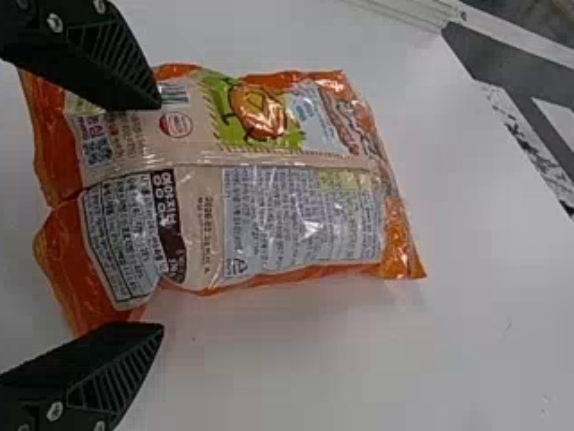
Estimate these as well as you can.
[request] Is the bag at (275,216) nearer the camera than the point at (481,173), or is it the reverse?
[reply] bag at (275,216)
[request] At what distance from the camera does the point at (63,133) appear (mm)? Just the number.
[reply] 181
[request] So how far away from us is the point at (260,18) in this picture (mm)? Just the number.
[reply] 433
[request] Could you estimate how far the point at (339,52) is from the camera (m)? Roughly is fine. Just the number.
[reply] 0.46
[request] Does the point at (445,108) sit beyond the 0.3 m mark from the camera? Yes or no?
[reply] yes
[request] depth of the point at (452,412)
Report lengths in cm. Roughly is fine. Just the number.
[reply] 24
